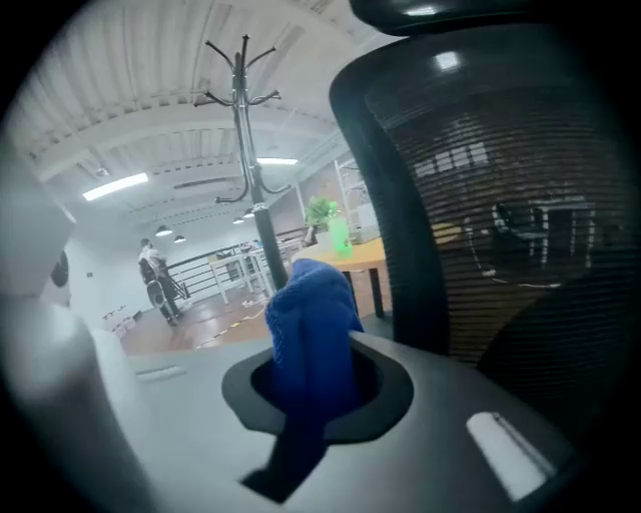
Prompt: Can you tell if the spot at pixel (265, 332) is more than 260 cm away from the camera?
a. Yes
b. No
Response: b

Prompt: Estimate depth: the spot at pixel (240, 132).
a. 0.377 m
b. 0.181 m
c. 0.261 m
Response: a

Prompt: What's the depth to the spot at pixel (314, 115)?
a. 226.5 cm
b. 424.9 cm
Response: a

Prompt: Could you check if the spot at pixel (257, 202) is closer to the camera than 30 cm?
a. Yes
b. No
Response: b

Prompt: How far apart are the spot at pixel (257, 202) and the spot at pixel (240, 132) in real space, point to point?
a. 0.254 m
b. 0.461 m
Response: a

